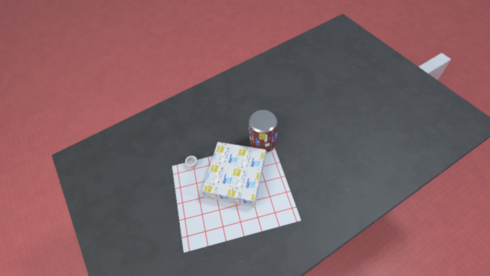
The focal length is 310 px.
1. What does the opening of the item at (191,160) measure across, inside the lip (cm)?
2.5
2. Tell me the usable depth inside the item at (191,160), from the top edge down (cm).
1.4
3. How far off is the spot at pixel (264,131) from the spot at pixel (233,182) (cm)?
15.2
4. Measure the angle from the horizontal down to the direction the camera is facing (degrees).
56
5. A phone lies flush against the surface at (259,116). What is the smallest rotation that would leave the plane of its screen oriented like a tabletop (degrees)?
0
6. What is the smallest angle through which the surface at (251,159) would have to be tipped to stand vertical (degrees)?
90
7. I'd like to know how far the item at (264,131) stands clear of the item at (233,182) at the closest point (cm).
0.9
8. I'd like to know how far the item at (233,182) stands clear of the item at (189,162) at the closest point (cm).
4.7
